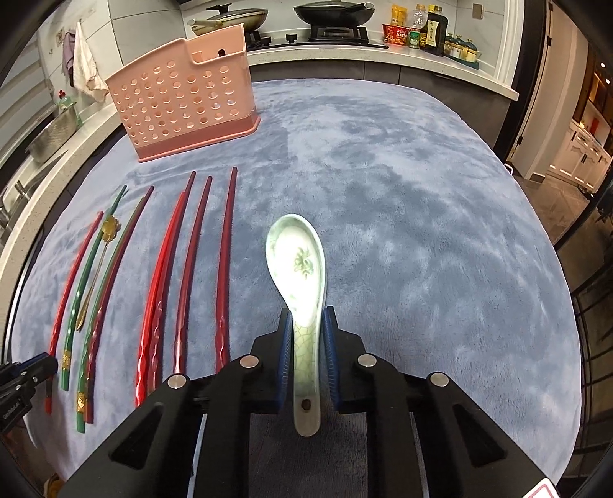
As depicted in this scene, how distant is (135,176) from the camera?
9.34 inches

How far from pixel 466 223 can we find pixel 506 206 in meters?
0.07

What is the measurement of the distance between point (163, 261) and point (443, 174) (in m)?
0.25

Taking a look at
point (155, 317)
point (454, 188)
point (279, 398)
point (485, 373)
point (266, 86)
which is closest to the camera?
point (279, 398)

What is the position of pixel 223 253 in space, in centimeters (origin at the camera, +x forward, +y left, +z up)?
(15.4, 5.7, 0.3)

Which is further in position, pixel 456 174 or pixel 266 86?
pixel 266 86

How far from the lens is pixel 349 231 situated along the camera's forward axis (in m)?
0.16

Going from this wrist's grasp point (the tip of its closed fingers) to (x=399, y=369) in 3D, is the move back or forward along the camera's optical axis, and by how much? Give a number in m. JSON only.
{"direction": "back", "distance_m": 0.022}

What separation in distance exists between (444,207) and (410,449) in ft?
0.56

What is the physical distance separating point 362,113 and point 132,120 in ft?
0.99

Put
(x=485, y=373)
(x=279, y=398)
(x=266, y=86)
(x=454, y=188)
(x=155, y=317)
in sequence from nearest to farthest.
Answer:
(x=279, y=398)
(x=485, y=373)
(x=155, y=317)
(x=454, y=188)
(x=266, y=86)

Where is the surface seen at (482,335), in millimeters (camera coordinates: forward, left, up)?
(110, -105, -47)

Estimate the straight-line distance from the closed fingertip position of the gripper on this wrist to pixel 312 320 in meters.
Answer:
0.01

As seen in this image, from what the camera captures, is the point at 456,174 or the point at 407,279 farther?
the point at 456,174

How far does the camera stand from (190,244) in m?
0.16

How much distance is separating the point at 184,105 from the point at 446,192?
0.29 metres

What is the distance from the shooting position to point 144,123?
0.21 meters

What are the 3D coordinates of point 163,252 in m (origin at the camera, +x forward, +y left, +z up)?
(0.160, 0.112, 0.004)

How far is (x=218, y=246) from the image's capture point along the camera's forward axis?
161mm

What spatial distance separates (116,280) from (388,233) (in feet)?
0.72

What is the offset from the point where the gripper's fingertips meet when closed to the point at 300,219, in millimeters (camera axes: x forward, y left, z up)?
(9, 5, 59)

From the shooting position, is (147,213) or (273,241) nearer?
(273,241)

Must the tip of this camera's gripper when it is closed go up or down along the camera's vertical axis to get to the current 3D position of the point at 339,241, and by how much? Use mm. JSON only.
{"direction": "up", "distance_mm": 47}

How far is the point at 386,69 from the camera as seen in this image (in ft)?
1.79

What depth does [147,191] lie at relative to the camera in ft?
0.67

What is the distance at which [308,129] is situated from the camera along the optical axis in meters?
0.24

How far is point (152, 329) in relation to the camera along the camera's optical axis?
0.13 m
